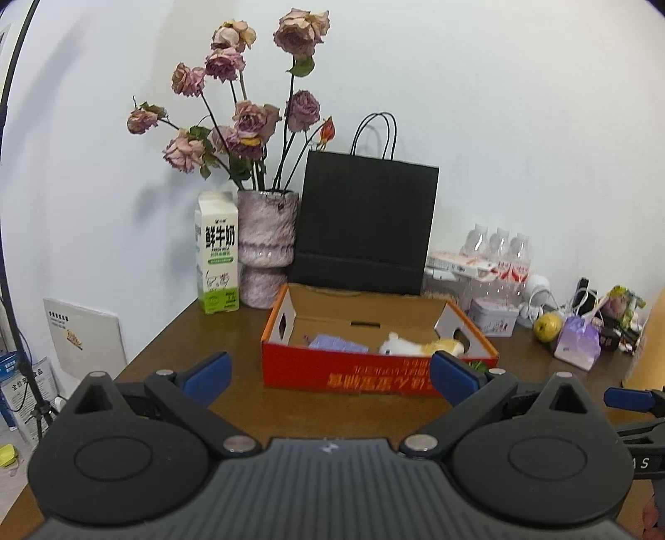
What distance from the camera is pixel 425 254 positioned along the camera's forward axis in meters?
0.582

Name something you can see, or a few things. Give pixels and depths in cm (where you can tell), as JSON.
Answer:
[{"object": "white-and-yellow plush toy", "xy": [419, 347]}, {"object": "milk carton", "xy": [217, 257], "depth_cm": 55.6}, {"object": "open red cardboard box", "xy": [374, 374], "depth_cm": 38.4}, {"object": "black paper bag", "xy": [363, 229], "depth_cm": 58.1}, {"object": "purple cloth", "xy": [336, 344]}]

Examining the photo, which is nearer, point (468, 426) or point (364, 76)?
point (468, 426)

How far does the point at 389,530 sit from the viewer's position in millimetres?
36

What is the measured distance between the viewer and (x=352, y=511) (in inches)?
1.58

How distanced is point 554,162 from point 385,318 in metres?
0.611

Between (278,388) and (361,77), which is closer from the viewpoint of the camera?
(278,388)

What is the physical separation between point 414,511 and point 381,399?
0.378m

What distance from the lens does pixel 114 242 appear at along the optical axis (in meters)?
0.720

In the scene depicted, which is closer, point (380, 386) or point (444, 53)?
point (380, 386)

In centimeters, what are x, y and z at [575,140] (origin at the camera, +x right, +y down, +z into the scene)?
(66.9, -37.4, 58.9)

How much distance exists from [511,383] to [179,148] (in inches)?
20.24

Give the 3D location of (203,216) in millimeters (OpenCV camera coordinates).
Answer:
(-230, -109, 518)

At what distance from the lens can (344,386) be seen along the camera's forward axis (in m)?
0.391

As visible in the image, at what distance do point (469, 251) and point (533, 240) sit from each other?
7.96 inches

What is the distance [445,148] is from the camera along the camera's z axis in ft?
2.072

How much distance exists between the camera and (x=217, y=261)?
0.559 m

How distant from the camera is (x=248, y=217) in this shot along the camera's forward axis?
0.567 m
